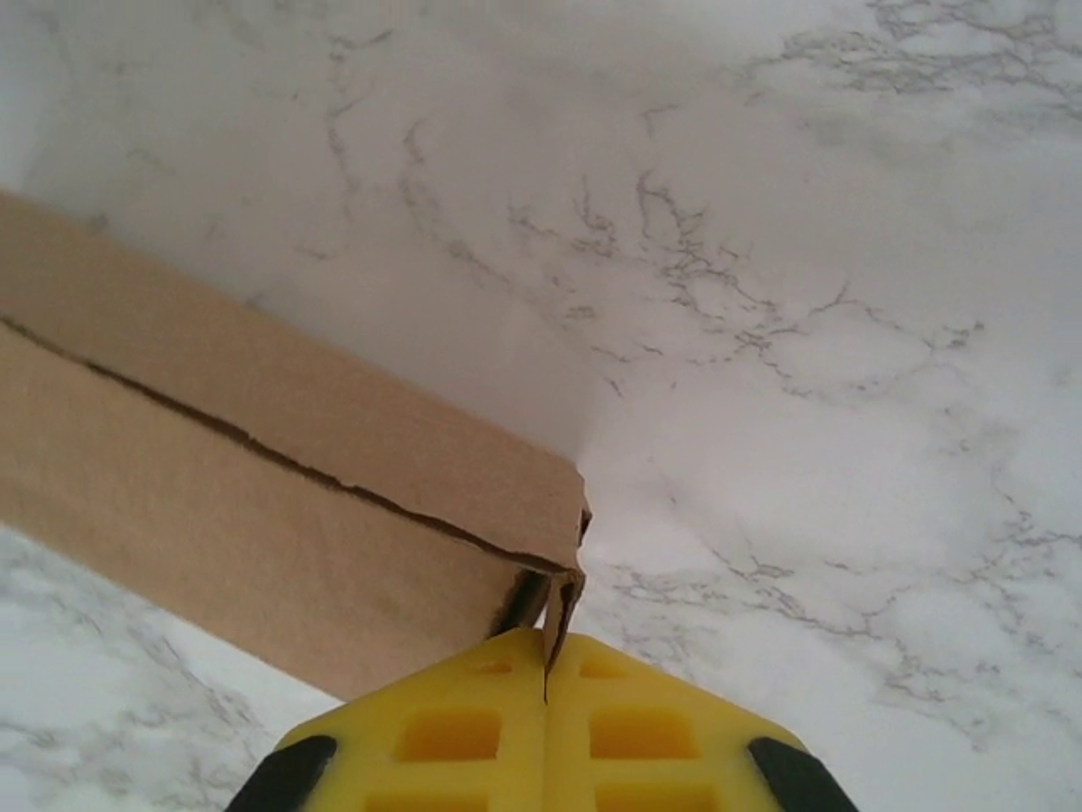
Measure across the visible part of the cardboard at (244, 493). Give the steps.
Real span ≈ 13.0 cm
Edges: (184, 617), (318, 343)
Span in pixels = √((318 − 184)² + (617 − 343)²) = 305 px
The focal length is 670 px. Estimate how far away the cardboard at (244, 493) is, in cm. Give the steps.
Distance from the camera = focal length × real span ÷ span in pixels = 670 × 13.0 ÷ 305 = 28.6 cm
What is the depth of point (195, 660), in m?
0.293
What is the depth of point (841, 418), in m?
0.266
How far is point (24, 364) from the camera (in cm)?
27.0
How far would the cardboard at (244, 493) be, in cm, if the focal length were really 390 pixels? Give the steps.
Distance from the camera = focal length × real span ÷ span in pixels = 390 × 13.0 ÷ 305 = 16.6 cm
